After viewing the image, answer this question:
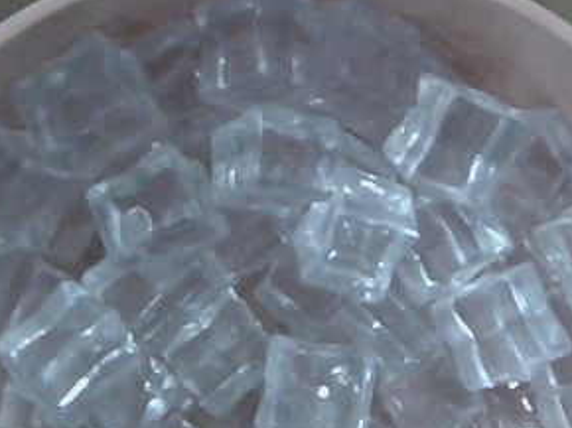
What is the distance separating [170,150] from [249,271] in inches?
1.47

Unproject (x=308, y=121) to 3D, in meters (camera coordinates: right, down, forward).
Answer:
(0.005, -0.022, 0.211)

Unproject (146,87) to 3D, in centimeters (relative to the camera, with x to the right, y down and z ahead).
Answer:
(-3.1, -2.8, 20.2)

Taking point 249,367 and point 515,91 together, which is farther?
point 249,367

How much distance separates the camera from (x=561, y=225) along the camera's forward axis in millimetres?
214

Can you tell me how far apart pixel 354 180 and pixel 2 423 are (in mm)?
100

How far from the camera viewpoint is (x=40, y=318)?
0.220 m

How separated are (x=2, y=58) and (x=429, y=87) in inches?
3.64

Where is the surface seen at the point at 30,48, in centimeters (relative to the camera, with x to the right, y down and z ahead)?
(-5.0, -3.2, 17.7)

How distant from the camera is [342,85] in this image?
0.678 feet

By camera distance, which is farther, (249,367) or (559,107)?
(249,367)

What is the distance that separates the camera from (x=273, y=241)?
0.226 m

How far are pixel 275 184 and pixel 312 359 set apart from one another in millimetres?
47

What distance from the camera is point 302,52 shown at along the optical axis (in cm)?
20.2

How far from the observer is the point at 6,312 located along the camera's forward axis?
0.713ft

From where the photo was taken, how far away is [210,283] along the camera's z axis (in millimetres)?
229

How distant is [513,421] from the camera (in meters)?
0.231

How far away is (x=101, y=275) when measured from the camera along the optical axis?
8.76 inches

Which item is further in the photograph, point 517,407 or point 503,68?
point 517,407

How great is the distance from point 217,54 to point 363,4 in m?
0.034
